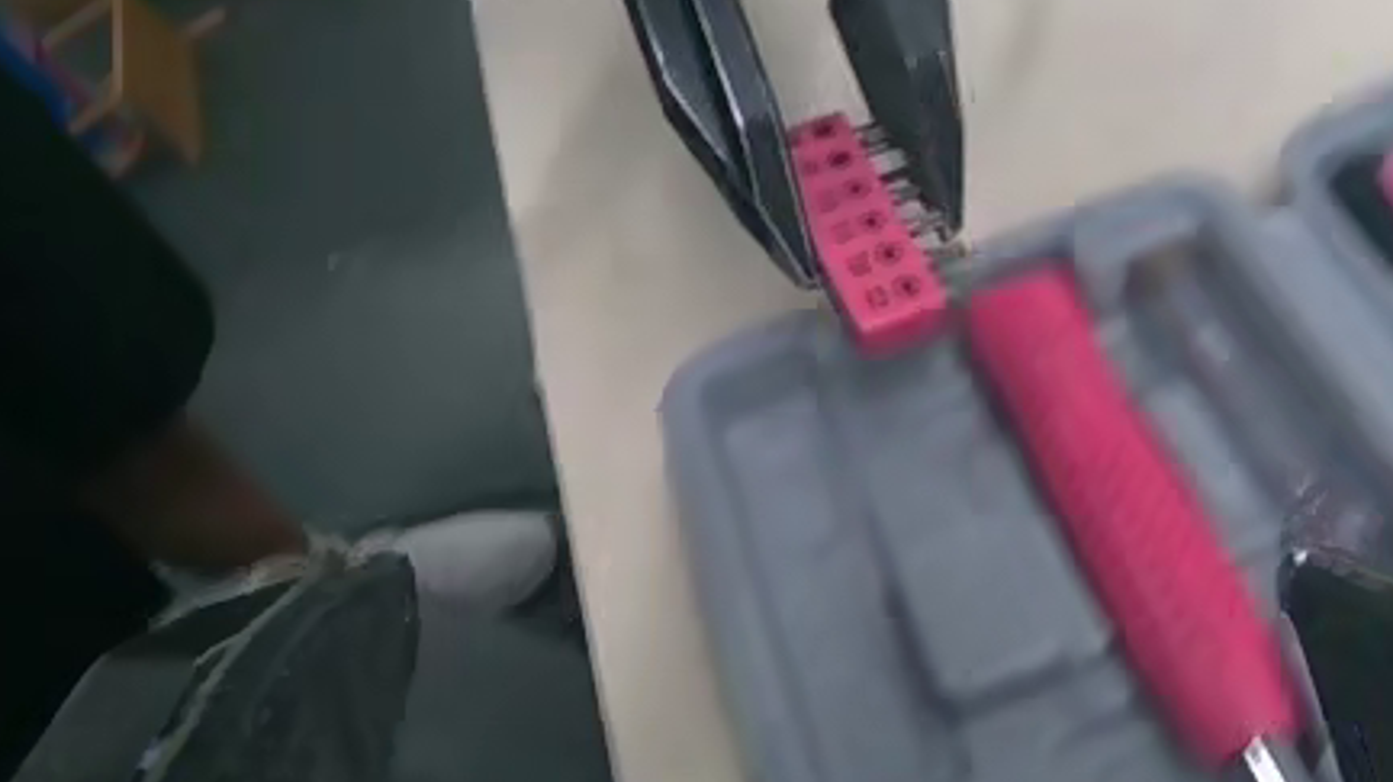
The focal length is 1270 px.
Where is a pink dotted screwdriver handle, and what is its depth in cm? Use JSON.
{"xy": [1198, 642], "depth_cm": 19.6}
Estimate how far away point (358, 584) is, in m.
0.089
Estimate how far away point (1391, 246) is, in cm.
23.3
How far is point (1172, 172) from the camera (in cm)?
28.1
